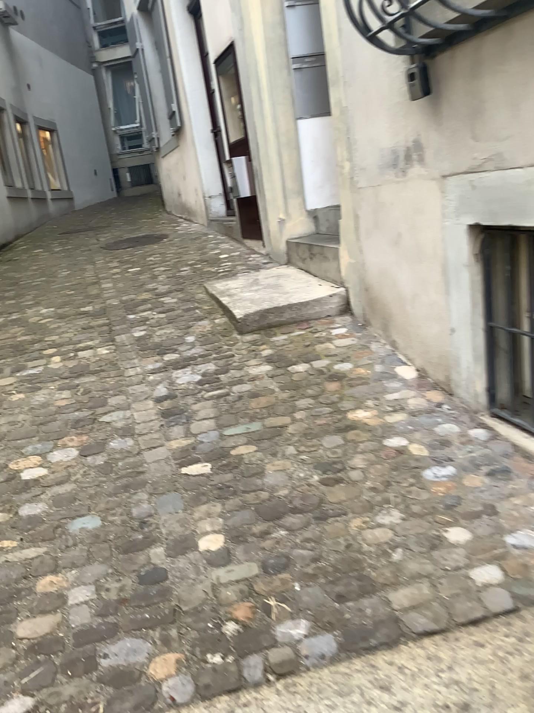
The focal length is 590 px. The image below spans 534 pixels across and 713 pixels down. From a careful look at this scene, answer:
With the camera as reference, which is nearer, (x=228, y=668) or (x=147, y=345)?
(x=228, y=668)

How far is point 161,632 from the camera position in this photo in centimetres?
151

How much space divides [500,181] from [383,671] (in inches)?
57.7

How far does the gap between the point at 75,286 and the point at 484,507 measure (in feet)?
12.4

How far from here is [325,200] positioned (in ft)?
14.5

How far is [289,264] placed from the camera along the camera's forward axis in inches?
169

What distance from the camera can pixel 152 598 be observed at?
5.29ft

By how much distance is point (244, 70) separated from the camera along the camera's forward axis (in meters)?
4.41

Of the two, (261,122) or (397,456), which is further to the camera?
(261,122)

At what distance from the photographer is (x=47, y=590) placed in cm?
168

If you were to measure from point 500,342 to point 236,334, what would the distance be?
146 centimetres

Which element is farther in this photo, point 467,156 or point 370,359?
point 370,359

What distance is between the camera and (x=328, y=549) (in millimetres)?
1722

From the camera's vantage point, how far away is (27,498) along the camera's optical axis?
207cm

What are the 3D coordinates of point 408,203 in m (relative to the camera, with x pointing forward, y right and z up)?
(2.50, 0.60, 0.61)

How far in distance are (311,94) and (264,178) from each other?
0.66 meters

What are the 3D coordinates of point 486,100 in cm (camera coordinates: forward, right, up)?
(189, 71, 79)

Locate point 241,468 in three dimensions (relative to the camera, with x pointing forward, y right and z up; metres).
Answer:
(2.14, -0.09, -0.43)

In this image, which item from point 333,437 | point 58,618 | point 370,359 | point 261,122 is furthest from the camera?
point 261,122

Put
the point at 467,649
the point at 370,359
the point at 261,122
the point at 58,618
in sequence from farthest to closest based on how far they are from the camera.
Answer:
the point at 261,122 > the point at 370,359 > the point at 58,618 > the point at 467,649

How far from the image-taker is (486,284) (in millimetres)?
2193

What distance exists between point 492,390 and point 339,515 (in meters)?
0.90

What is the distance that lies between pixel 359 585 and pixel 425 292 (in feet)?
4.40
